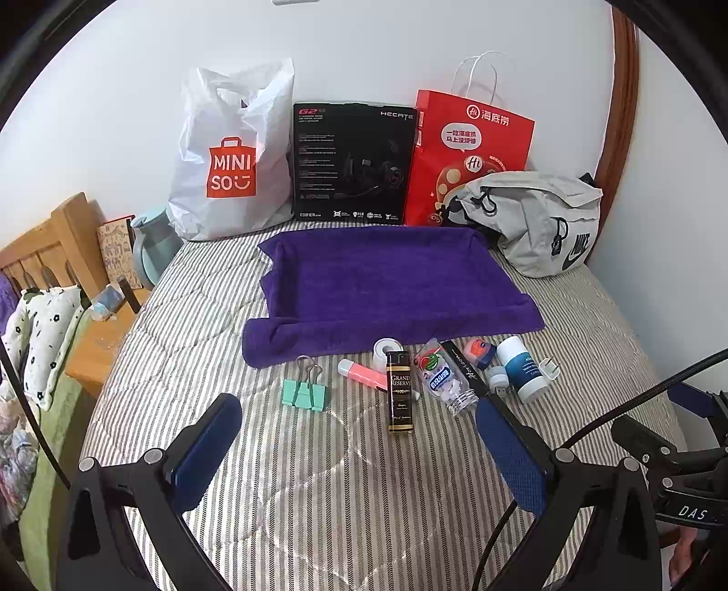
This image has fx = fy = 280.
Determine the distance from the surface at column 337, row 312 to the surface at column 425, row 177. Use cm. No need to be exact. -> 30 centimeters
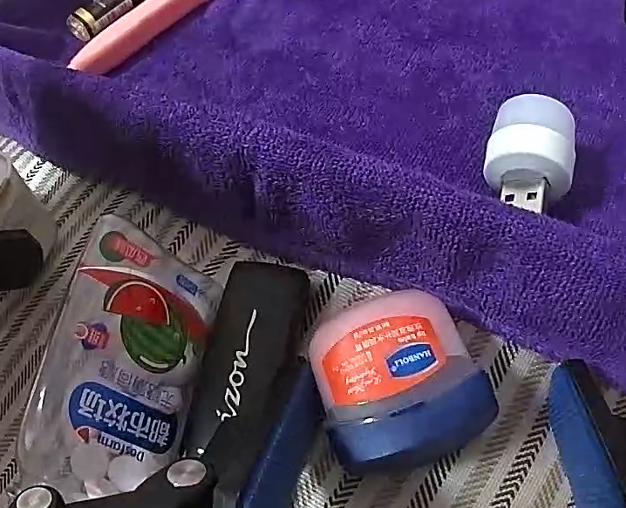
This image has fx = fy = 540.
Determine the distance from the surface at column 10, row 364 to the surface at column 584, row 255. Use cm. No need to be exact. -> 16 centimeters
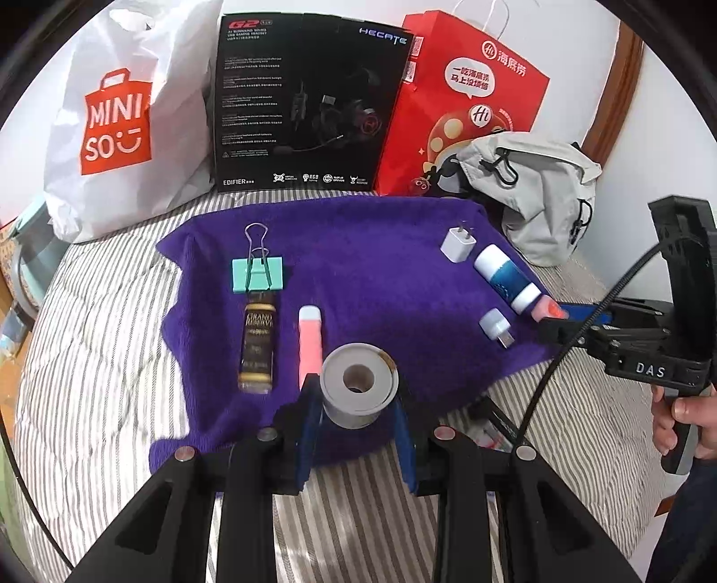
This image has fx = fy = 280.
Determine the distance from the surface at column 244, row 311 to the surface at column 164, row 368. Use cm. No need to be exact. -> 8 centimeters
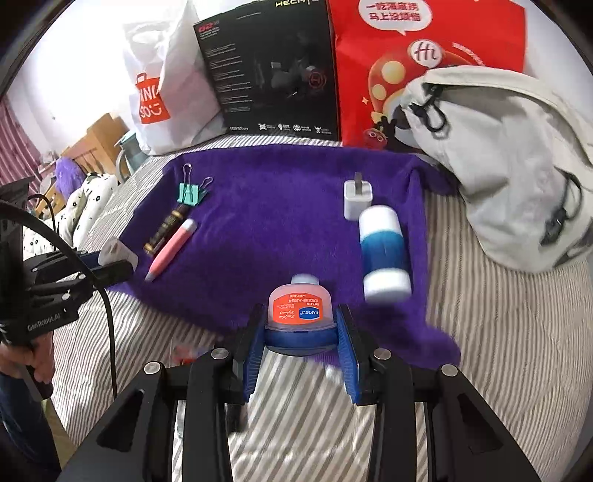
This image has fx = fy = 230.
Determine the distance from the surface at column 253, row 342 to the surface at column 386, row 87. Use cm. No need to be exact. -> 27 centimeters
